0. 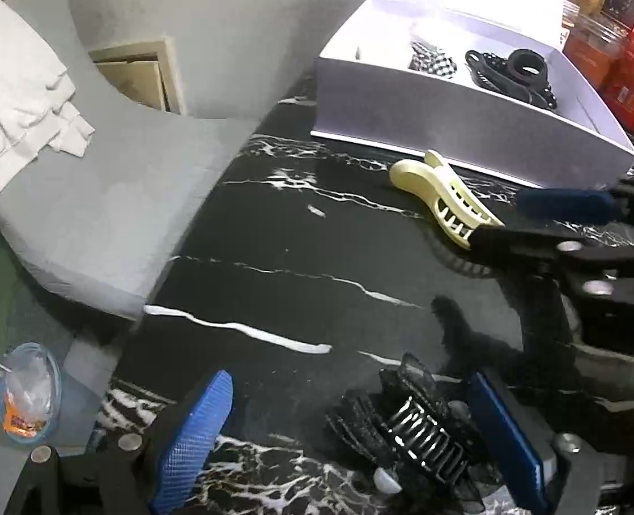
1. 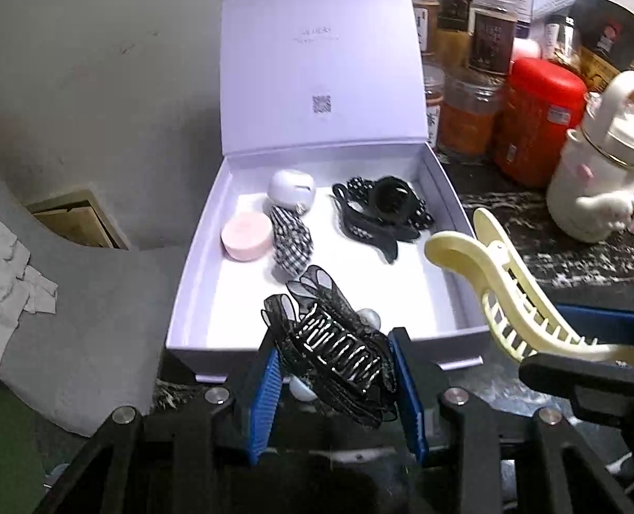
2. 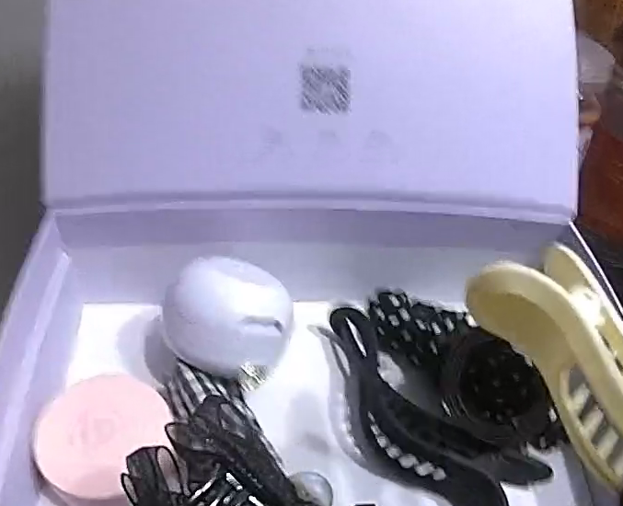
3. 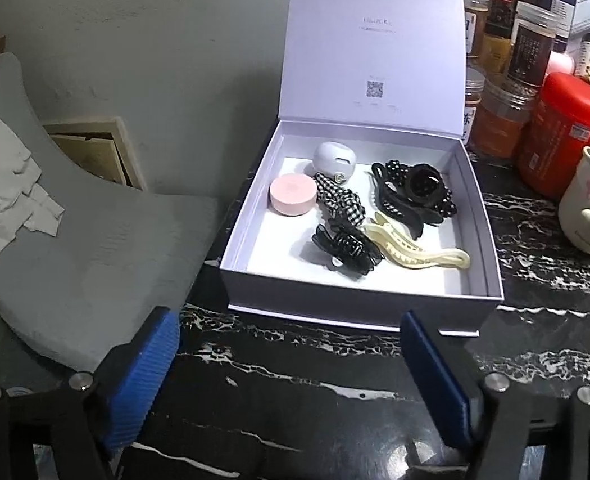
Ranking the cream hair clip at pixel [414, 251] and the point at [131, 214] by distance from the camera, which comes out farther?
the point at [131, 214]
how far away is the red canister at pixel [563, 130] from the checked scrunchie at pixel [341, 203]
29 centimetres
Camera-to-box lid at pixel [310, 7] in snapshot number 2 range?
21 centimetres
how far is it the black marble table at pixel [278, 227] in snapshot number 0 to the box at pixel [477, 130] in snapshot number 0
13 centimetres
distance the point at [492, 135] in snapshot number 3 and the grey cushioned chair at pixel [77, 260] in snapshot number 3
83 centimetres
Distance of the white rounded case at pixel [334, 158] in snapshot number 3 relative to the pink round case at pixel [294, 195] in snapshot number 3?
6 centimetres
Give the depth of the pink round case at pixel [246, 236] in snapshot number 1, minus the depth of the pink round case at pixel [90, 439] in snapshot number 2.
12 centimetres
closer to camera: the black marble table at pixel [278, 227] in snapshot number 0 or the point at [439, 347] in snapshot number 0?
the point at [439, 347] in snapshot number 0
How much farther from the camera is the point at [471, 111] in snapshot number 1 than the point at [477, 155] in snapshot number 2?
10 centimetres
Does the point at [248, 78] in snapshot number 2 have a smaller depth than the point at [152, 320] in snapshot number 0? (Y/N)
N
